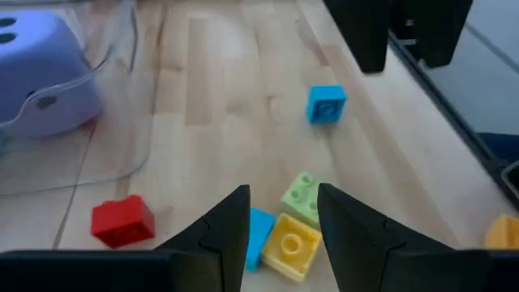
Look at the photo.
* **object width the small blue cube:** 3.7 centimetres
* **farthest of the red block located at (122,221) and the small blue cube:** the small blue cube
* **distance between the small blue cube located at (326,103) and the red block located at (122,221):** 19.5 centimetres
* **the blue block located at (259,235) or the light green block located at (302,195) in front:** the blue block
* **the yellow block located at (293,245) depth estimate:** 17.5 centimetres
